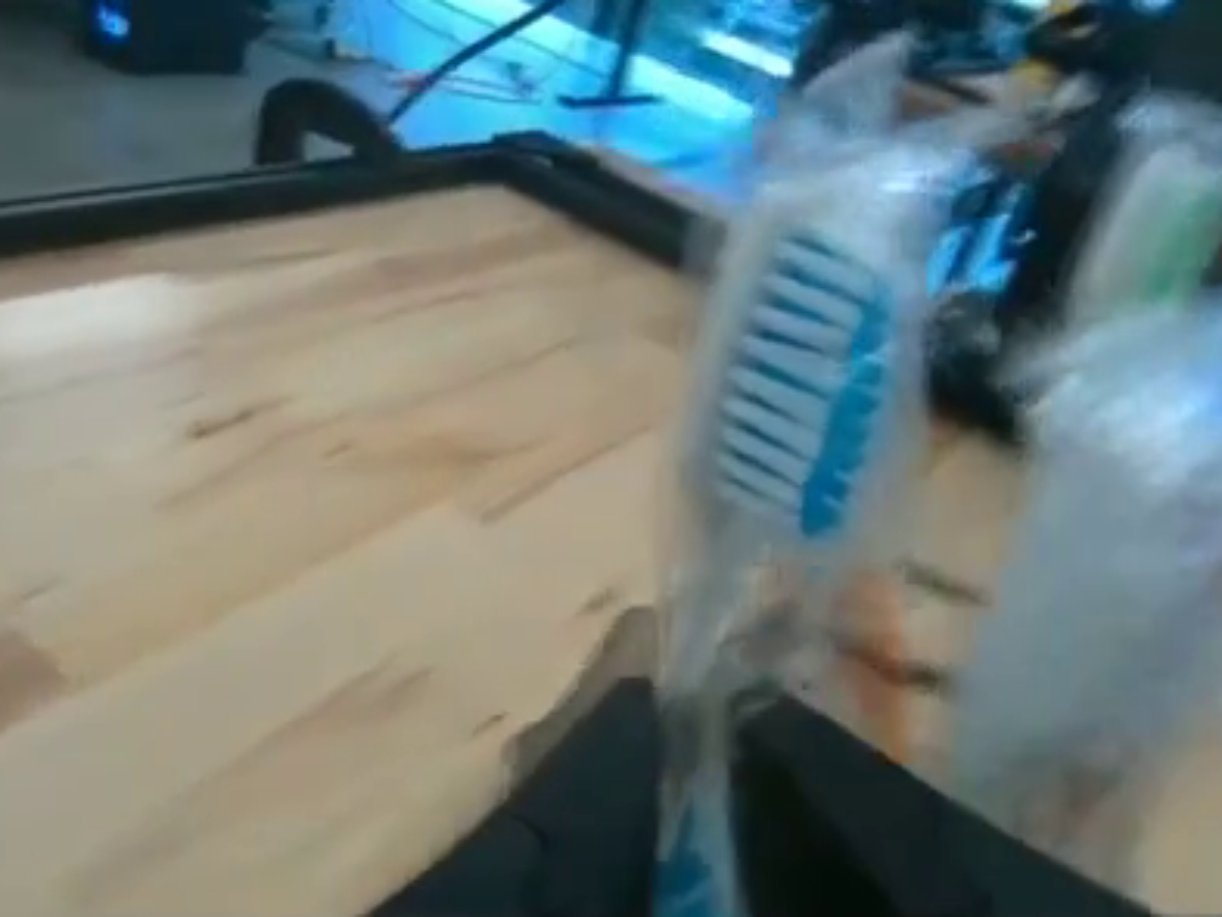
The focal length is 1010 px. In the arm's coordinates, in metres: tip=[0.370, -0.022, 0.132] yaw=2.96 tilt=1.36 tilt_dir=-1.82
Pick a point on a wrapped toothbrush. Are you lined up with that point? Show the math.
Wrapped toothbrush: pixel (791, 408)
Spot straight below the gripper: below the picture
Offset right in the picture ≈ 0.001 m
Offset up in the picture ≈ 0.021 m
Picture right, in the arm's axes = (cos(yaw), sin(yaw)) = (cos(2.96), sin(2.96)) = (-0.984, 0.181)
Picture up, in the arm's axes = (-sin(yaw), cos(yaw)) = (-0.181, -0.984)
Move = offset right · picture right + offset up · picture up = 0.001 · (-0.984, 0.181) + 0.021 · (-0.181, -0.984) = (-0.005, -0.020) m
New position = tip + move = (0.370, -0.022) + (-0.005, -0.020) = (0.365, -0.042) m
Length of the move = √((-0.005)² + (-0.020)²) = 0.021 m
Lined up (within 0.02 m)? 0.021 ≥ 0.02, so no
